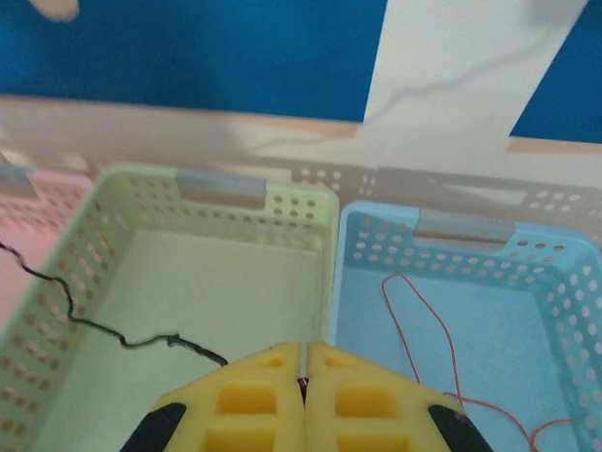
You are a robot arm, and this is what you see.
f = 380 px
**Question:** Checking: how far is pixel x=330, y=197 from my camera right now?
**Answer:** 32.5 centimeters

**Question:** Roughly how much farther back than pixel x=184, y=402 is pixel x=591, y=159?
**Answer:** 26.8 centimeters

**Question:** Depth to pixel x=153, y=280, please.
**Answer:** 35.7 centimeters

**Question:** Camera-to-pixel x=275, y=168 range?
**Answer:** 36.5 centimeters

